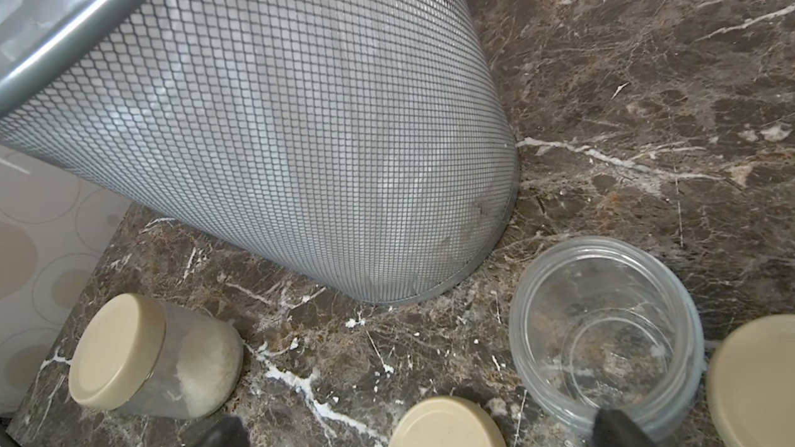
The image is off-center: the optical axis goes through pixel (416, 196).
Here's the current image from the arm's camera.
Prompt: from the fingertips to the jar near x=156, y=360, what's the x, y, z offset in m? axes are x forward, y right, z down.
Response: (0.236, -0.208, 0.071)

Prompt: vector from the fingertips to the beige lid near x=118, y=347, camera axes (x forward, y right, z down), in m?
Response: (0.232, -0.235, 0.060)

